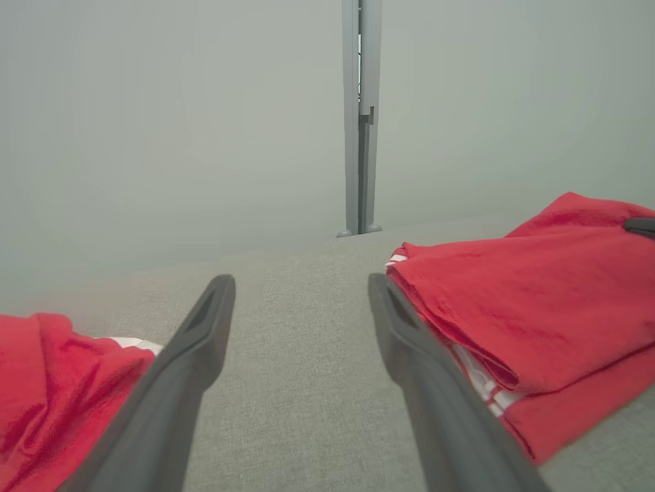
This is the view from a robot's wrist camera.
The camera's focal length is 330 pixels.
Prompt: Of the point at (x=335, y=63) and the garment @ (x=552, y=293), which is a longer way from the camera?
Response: The point at (x=335, y=63) is farther.

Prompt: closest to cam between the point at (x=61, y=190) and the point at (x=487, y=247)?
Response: It looks like the point at (x=487, y=247) is nearer.

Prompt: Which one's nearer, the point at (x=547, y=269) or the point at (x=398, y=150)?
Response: The point at (x=547, y=269), it seems.

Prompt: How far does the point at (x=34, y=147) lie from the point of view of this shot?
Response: Roughly 56.5 cm.

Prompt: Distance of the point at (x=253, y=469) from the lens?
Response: Roughly 17.6 cm from the viewpoint.

